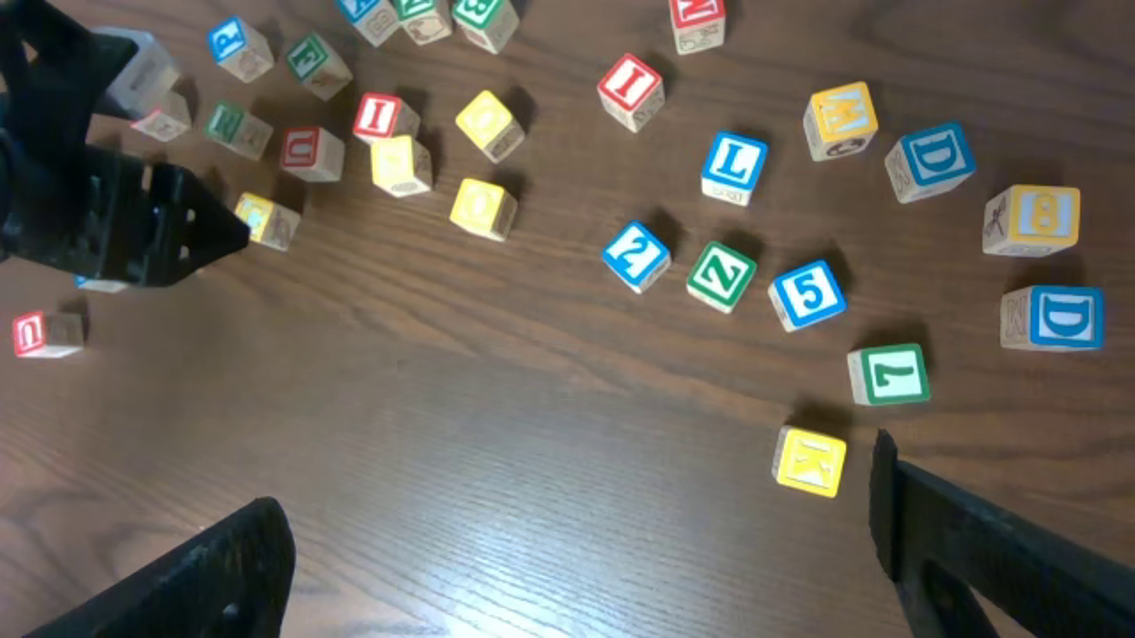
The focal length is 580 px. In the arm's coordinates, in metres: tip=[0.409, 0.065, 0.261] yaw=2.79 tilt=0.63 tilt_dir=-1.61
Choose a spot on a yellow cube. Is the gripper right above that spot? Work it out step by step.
Yellow cube: at (809, 452)
Spot straight below the gripper: (660, 445)
Offset right in the picture ≈ 0.080 m
Offset up in the picture ≈ -0.001 m
Picture right, in the arm's axes = (cos(yaw), sin(yaw)) = (cos(2.79), sin(2.79)) = (-0.939, 0.344)
Picture up, in the arm's axes = (-sin(yaw), cos(yaw)) = (-0.344, -0.939)
Move = offset right * picture right + offset up * picture up = 0.080 * (-0.939, 0.344) + (-0.001) * (-0.344, -0.939) = (-0.075, 0.028) m
Goal = tip + move = (0.409, 0.065) + (-0.075, 0.028) = (0.334, 0.093) m
Length of the move = sqrt((-0.075)^2 + 0.028^2) = 0.080 m
Lined up (within 0.02 m)? 0.080 >= 0.02, so no
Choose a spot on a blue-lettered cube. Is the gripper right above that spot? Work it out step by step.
Blue-lettered cube: at (635, 256)
Spot straight below the gripper: (660, 445)
Offset right in the picture ≈ -0.011 m
Offset up in the picture ≈ 0.110 m
Picture right, in the arm's axes = (cos(yaw), sin(yaw)) = (cos(2.79), sin(2.79)) = (-0.939, 0.344)
Picture up, in the arm's axes = (-sin(yaw), cos(yaw)) = (-0.344, -0.939)
Move = offset right * picture right + offset up * picture up = -0.011 * (-0.939, 0.344) + 0.110 * (-0.344, -0.939) = (-0.028, -0.107) m
Goal = tip + move = (0.409, 0.065) + (-0.028, -0.107) = (0.381, -0.042) m
Length of the move = sqrt((-0.028)^2 + (-0.107)^2) = 0.111 m
Lined up (within 0.02 m)? 0.111 >= 0.02, so no
